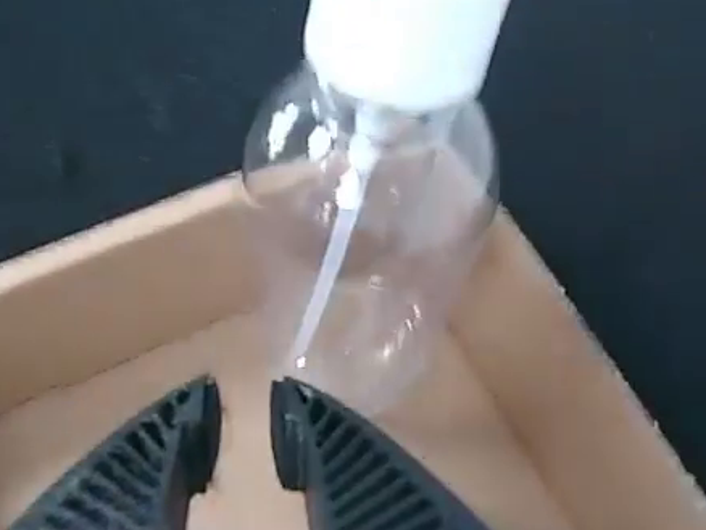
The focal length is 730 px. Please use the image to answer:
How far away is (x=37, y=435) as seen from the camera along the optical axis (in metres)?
0.206

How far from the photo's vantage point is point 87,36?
257 mm

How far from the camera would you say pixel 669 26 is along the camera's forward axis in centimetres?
27.5

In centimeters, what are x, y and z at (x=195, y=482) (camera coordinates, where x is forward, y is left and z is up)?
(11.8, 2.6, -3.6)

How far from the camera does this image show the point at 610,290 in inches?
9.12

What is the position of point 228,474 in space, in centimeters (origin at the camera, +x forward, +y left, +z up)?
(20.3, 3.5, -5.9)

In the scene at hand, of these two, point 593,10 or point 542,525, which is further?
point 593,10

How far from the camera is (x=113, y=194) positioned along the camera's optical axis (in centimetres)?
23.7

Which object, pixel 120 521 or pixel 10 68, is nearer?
pixel 120 521

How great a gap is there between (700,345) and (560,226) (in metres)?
0.054

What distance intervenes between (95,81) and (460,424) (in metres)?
0.166

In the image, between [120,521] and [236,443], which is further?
[236,443]

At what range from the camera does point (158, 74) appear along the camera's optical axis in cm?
25.2

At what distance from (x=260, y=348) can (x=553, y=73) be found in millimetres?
143

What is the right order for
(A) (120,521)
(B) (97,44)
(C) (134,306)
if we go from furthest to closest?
(B) (97,44) → (C) (134,306) → (A) (120,521)

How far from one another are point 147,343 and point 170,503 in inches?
4.71

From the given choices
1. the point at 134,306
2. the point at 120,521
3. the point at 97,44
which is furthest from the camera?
the point at 97,44

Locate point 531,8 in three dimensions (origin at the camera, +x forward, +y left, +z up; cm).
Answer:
(27.9, -6.5, 9.4)

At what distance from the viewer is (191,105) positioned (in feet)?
0.814

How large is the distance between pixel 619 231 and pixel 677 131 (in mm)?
45

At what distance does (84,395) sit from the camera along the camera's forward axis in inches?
8.34

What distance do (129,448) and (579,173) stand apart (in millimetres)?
187

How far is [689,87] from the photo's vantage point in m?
0.263
